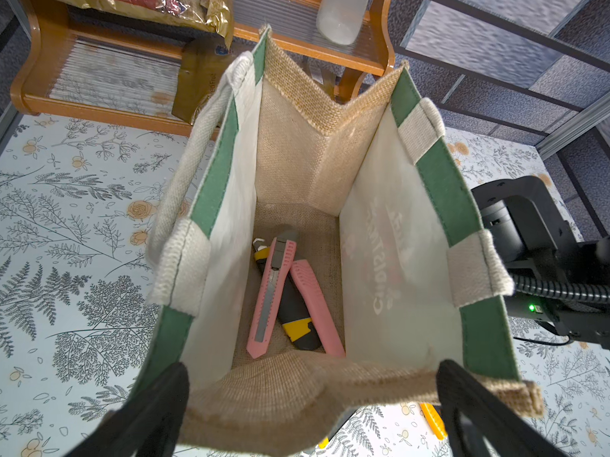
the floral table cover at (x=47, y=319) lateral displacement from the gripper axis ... left: 11.0 in
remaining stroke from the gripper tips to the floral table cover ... 5.5 in
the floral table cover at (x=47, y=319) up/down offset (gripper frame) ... down: 4.6 in
